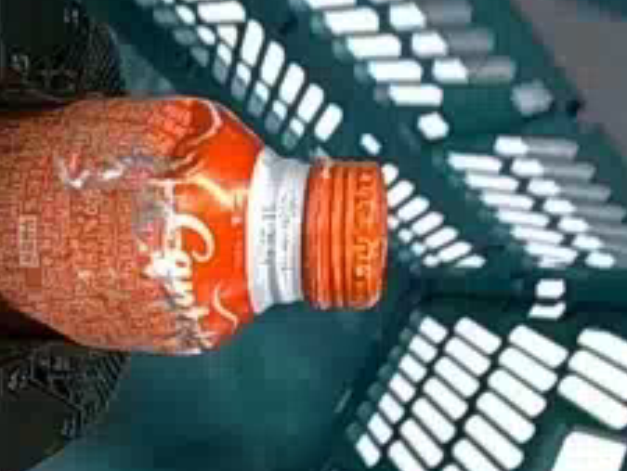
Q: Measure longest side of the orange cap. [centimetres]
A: The real-world length of the orange cap comes to approximately 3.5 cm.
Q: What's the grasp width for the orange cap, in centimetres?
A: To grasp the orange cap, the gripper must open about 1.9 cm.
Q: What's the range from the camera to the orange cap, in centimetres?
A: The distance between the camera and the orange cap comes out to 14.1 cm.
